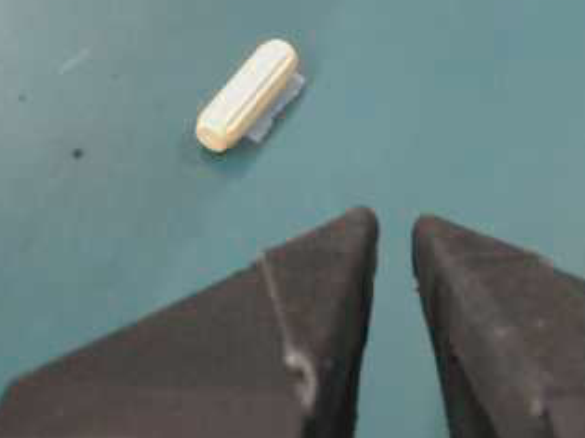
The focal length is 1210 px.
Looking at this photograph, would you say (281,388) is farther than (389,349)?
No

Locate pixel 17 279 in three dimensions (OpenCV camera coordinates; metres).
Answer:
(-0.045, 0.010, 0.204)

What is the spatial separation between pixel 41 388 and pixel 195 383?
1.2 cm

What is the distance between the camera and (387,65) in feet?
0.787

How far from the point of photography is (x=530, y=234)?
225mm

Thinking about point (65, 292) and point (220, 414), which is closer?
point (220, 414)

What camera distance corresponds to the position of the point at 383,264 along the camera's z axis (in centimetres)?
21.6

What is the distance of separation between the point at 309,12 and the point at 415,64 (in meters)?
0.024

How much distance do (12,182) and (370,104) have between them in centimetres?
6.9

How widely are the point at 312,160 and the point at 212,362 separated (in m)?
0.126

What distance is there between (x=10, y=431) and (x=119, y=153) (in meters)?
0.134

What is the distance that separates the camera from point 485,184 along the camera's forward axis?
0.751 feet

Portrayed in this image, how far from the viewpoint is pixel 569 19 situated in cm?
25.5

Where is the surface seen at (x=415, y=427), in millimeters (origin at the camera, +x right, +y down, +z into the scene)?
(20, 35, 201)

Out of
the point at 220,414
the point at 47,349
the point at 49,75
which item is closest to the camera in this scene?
the point at 220,414

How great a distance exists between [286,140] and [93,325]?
52mm

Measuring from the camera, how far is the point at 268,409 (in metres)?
0.095

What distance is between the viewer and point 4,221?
209 mm

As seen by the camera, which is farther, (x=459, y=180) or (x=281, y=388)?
(x=459, y=180)

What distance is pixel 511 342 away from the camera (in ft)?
0.359

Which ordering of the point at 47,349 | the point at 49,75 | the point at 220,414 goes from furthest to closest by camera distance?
the point at 49,75 > the point at 47,349 > the point at 220,414

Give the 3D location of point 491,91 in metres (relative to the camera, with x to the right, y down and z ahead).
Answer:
(0.040, -0.026, 0.241)

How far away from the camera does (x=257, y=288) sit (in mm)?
121
